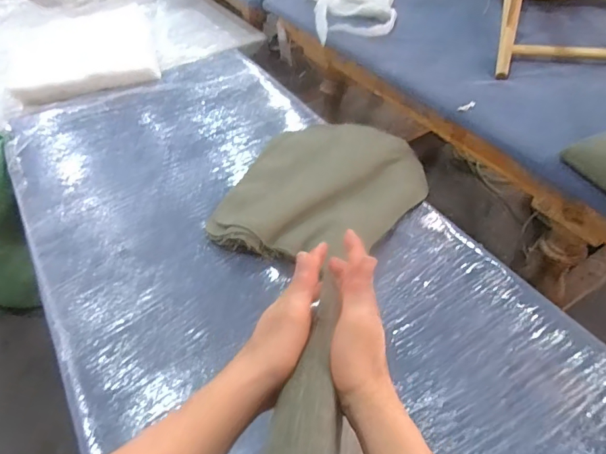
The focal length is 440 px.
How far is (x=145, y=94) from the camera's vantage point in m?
1.534

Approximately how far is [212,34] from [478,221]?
1416 mm

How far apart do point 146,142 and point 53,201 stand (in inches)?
12.78

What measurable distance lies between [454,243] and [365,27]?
33.64 inches

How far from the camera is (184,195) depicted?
3.794ft

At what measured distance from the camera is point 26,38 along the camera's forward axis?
184.6cm

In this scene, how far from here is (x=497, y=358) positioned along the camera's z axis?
83.7 cm

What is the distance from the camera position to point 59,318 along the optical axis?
92.1 cm

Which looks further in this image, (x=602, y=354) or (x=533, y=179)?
(x=533, y=179)

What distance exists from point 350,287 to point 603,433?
63.3 centimetres

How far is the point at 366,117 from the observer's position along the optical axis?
249.9cm

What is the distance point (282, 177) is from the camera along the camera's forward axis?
3.609ft

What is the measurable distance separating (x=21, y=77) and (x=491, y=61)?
67.71 inches

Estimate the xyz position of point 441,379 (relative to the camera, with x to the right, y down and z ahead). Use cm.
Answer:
(24.6, 27.2, 80.3)

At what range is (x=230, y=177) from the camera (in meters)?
1.199

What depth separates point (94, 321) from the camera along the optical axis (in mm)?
910

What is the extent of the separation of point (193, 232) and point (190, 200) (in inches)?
4.56

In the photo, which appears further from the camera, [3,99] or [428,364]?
[3,99]

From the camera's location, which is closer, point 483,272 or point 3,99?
point 483,272

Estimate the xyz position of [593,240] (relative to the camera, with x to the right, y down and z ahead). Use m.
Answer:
(0.647, 0.029, 1.011)

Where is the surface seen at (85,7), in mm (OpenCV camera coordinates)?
(-1062, -1071, 2067)

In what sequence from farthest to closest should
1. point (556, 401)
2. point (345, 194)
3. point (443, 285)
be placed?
point (345, 194) > point (443, 285) > point (556, 401)

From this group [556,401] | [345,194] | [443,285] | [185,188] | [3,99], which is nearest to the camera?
[556,401]
